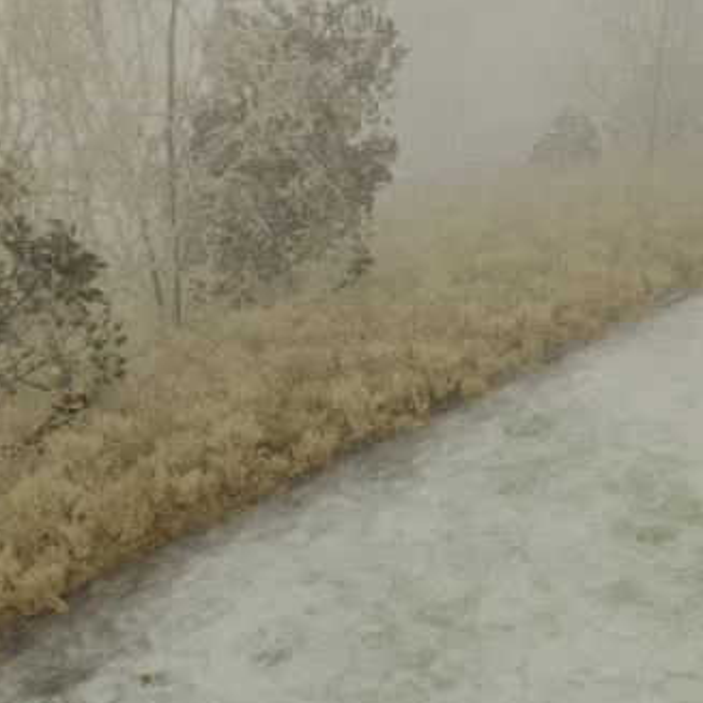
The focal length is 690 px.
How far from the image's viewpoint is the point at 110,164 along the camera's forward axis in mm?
10553

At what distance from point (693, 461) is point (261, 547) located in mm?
4118

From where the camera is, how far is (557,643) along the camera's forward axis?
462 centimetres

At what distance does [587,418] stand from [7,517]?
235 inches

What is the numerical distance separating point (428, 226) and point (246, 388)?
10406 millimetres

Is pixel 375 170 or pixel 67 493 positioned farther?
pixel 375 170

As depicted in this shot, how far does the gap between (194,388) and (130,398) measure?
1.03 metres

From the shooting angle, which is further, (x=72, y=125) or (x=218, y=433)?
(x=72, y=125)

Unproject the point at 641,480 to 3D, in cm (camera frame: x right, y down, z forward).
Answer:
(264, 119, 631)

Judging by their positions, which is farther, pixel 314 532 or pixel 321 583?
pixel 314 532

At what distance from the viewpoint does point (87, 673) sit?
4597mm

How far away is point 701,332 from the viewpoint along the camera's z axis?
9.36 meters

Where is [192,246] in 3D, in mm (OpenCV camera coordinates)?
(-3495, -2253, 15118)

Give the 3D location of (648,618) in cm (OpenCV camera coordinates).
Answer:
(209, 189, 479)

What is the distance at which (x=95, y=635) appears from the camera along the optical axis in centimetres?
494

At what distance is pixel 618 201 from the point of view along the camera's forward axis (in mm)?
16563

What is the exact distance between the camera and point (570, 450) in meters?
6.88

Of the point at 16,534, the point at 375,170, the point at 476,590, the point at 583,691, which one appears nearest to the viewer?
the point at 583,691

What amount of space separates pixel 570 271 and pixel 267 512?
6.77m

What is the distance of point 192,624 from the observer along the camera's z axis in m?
4.99

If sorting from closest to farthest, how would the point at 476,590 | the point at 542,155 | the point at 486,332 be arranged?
the point at 476,590
the point at 486,332
the point at 542,155
